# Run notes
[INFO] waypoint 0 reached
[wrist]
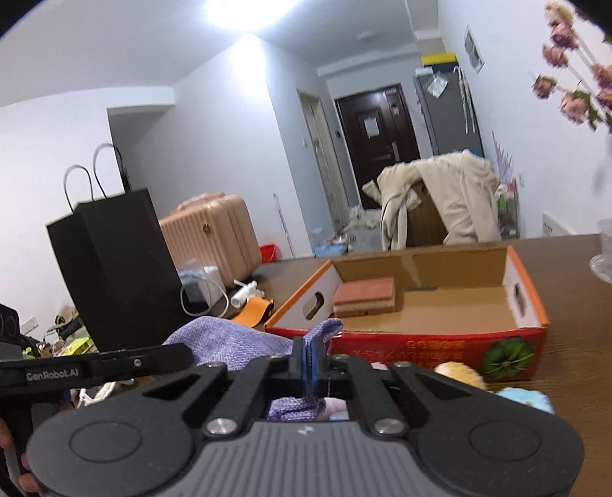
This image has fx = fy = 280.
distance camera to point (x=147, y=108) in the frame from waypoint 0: 2.65 m
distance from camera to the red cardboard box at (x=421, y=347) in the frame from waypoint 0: 0.27 m
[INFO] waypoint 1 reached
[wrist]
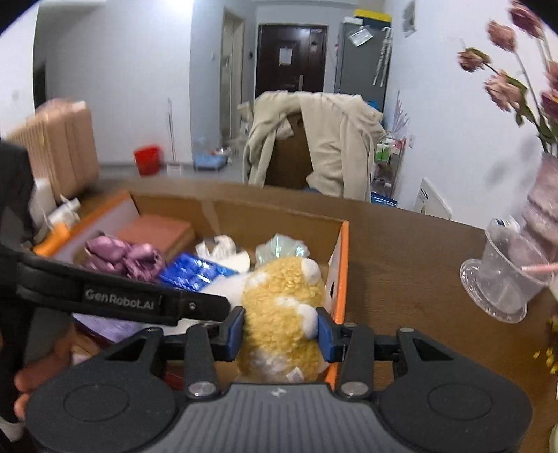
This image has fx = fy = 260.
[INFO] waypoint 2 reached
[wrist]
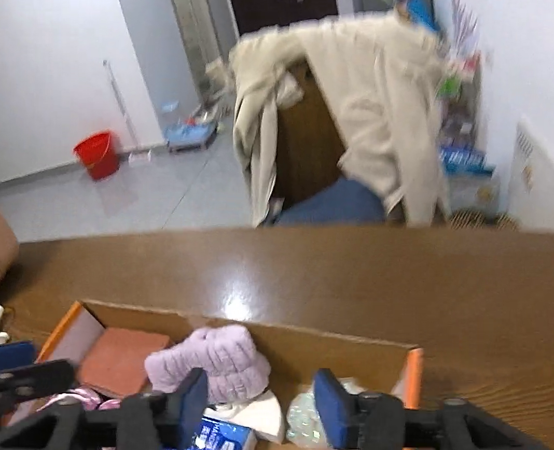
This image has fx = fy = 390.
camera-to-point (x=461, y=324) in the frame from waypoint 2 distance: 0.34 m
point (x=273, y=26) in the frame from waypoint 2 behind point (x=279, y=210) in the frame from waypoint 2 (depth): 3.00 m
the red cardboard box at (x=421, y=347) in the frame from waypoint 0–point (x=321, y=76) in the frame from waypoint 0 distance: 4.89 m
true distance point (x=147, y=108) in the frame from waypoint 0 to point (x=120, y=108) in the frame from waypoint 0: 0.45 m
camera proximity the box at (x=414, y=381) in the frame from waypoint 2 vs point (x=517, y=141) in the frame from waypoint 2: the box at (x=414, y=381) in the frame from waypoint 2
